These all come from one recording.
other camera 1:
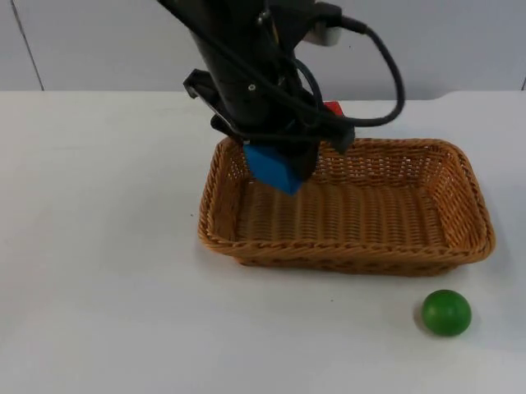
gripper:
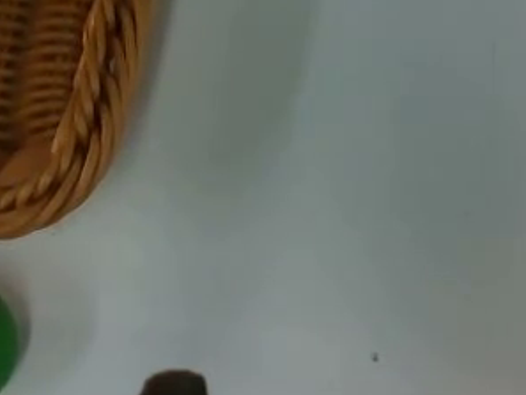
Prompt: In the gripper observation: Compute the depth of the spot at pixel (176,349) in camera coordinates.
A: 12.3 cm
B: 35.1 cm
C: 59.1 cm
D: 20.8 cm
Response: B: 35.1 cm

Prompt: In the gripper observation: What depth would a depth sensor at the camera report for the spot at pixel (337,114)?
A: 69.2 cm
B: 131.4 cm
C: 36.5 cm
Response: C: 36.5 cm

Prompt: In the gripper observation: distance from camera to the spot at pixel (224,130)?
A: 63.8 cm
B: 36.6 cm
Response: B: 36.6 cm

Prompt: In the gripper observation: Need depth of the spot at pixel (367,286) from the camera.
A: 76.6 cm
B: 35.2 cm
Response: B: 35.2 cm

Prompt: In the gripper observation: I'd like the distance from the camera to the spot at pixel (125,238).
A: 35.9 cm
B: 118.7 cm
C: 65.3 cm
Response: A: 35.9 cm

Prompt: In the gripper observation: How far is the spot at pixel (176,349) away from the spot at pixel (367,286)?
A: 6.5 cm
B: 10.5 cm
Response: A: 6.5 cm

